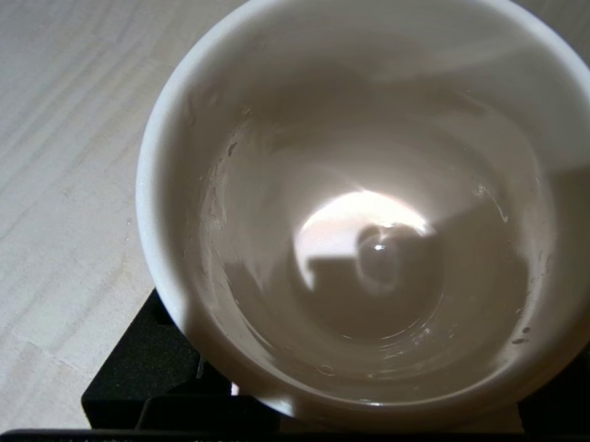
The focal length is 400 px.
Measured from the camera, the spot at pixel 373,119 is 10 centimeters away.
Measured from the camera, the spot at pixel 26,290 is 17 centimeters away.
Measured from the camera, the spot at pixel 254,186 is 10 centimeters away.
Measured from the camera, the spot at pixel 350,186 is 12 centimeters away.
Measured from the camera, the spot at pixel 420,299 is 12 centimeters away.
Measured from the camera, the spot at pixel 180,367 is 7 centimeters away.
